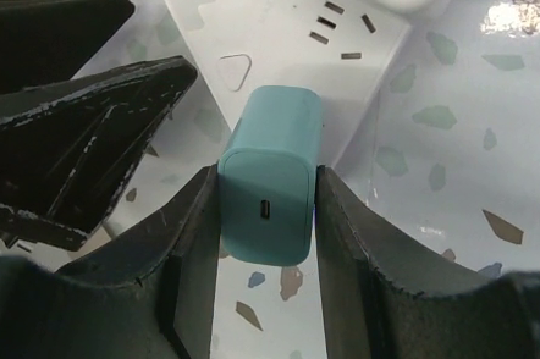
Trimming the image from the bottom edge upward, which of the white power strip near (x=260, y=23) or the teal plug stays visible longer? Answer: the white power strip
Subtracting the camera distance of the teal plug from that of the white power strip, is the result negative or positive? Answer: positive
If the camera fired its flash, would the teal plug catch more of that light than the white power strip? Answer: yes
